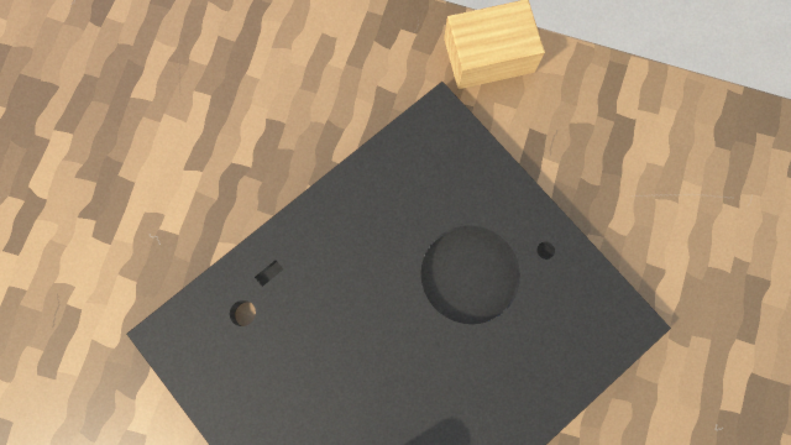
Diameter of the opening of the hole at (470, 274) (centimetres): 4
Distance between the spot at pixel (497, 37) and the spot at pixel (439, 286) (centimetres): 11
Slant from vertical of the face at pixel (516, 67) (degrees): 0
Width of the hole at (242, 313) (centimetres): 1
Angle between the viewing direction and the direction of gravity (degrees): 12
